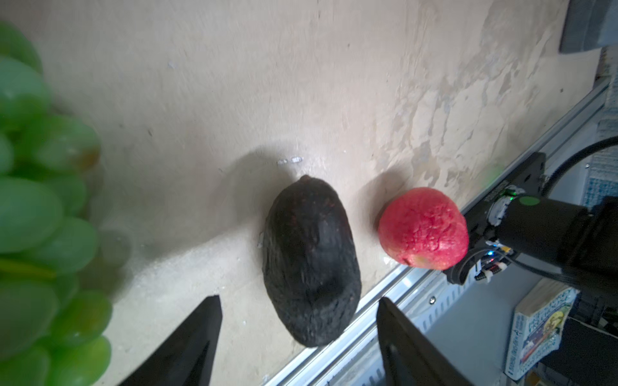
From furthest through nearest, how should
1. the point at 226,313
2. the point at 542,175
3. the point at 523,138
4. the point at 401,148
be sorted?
the point at 542,175, the point at 523,138, the point at 401,148, the point at 226,313

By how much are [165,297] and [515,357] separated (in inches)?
25.66

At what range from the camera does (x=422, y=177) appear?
0.194m

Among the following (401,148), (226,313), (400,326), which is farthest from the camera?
(401,148)

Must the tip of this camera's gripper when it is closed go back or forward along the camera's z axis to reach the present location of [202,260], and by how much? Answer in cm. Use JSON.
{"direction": "forward", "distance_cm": 3.3}

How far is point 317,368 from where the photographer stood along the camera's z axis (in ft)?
0.650

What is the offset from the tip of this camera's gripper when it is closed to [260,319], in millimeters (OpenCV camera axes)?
(-26, 39, 62)

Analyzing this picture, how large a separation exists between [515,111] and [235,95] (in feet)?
0.980

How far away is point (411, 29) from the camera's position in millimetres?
150

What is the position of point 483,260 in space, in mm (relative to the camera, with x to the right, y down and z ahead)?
(250, 93, 290)

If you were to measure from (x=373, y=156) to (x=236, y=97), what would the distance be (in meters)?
0.105

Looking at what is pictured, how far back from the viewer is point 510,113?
0.761ft

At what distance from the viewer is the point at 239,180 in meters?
0.124

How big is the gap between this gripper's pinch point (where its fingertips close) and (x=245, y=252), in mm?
55

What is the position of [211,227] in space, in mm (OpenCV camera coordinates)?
(-49, 22, 124)

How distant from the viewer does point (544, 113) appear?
265 mm

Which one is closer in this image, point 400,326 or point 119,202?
point 400,326

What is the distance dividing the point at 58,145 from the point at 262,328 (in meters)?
0.150

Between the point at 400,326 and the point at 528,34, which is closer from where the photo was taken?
the point at 400,326

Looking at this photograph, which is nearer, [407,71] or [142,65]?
[142,65]

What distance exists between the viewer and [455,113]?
0.192 metres

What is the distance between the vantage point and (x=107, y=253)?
10.5 centimetres

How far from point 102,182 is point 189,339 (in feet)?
0.248

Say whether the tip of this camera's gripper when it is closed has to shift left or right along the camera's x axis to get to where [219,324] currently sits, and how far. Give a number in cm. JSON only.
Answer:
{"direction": "left", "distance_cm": 3.8}

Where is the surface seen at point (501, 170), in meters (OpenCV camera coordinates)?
(0.242, -0.017, 0.255)

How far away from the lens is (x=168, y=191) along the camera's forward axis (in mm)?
110

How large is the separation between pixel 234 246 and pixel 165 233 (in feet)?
0.124
